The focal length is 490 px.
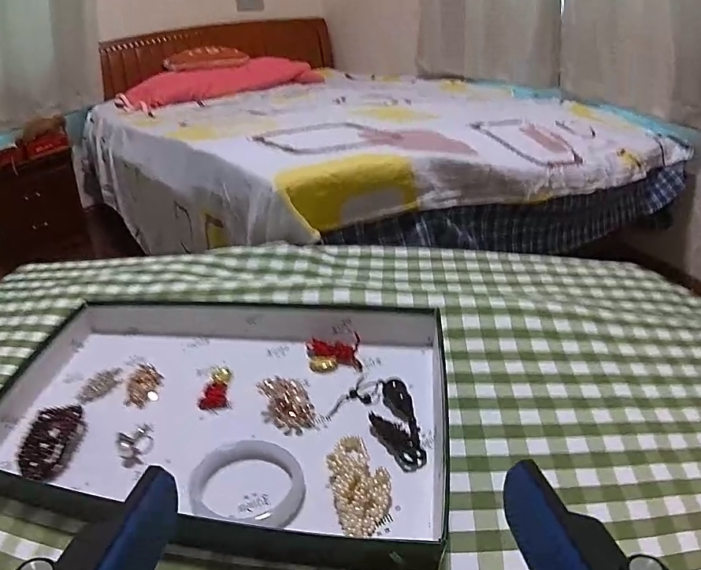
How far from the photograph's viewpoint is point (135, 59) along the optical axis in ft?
7.04

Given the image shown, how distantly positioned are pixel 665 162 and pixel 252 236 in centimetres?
126.4

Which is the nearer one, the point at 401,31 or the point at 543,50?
the point at 543,50

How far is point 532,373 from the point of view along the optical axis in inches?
14.11

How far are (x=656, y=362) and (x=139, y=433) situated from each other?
42.6cm

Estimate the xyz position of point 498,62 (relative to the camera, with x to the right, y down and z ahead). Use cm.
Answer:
(60.1, -92.1, 176.6)

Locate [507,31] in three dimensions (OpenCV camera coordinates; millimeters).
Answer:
(620, -1026, 1667)

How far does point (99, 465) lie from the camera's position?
27.8 centimetres

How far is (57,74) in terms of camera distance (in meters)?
1.90

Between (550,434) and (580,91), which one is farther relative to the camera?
(580,91)

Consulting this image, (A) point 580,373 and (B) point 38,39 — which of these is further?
(B) point 38,39

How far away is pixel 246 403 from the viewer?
33.5cm

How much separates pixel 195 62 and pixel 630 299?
2.19 metres

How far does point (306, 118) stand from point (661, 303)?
0.82m

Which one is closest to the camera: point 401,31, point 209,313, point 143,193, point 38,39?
point 209,313

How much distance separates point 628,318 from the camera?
42.6 cm

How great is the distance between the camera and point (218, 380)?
0.35 m

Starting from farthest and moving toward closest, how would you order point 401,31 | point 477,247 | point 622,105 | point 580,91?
point 401,31 → point 580,91 → point 622,105 → point 477,247

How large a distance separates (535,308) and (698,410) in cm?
17.9

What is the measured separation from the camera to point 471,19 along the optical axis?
5.795 feet

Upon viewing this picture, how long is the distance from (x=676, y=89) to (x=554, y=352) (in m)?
1.38

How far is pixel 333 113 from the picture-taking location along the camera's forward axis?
1117 mm

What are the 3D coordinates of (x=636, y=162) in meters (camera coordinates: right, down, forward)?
(0.780, -0.360, 1.131)
